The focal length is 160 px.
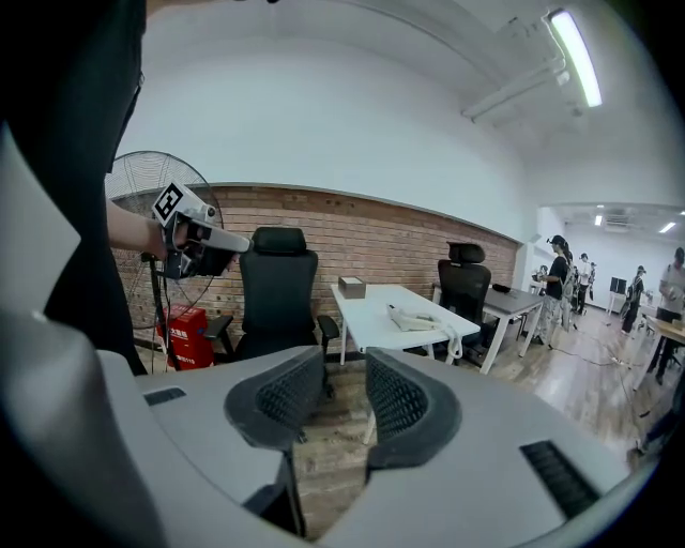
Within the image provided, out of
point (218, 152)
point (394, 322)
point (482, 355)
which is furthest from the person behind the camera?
point (482, 355)

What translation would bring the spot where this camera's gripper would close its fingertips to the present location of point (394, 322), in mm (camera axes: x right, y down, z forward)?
(230, 181, 570)

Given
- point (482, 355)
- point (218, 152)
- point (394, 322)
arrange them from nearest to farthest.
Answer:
point (394, 322) → point (218, 152) → point (482, 355)

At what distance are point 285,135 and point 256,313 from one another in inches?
48.73

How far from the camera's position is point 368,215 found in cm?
127.6

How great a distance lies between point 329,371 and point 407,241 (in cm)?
134.3

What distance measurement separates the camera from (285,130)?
2.921 feet

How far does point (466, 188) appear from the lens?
1.342 m

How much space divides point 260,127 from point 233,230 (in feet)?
2.517

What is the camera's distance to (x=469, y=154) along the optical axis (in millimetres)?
1294

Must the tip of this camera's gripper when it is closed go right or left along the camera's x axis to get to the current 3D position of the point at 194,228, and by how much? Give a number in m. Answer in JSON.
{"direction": "left", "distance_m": 0.219}

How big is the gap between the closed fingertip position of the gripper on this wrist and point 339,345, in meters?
1.451

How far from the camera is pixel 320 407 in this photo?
902mm

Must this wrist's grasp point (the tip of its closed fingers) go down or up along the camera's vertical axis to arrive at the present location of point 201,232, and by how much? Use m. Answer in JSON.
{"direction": "up", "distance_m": 0.108}

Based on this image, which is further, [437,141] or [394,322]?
[437,141]

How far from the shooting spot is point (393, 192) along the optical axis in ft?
3.792

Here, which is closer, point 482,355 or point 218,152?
point 218,152

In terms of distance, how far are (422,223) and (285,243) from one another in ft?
4.010

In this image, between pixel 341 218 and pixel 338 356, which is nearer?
pixel 341 218

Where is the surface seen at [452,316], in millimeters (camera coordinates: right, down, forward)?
(580, 250, 754)

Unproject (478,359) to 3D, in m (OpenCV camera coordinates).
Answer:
(1.251, 0.829, 1.127)

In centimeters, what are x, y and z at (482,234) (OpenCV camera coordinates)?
(176.8, -44.2, 167.7)

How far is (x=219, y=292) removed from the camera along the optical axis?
107.4cm

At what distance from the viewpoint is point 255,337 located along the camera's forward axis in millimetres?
931

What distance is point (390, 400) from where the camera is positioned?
0.257ft

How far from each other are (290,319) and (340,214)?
85.8 cm

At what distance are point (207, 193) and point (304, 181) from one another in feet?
2.495
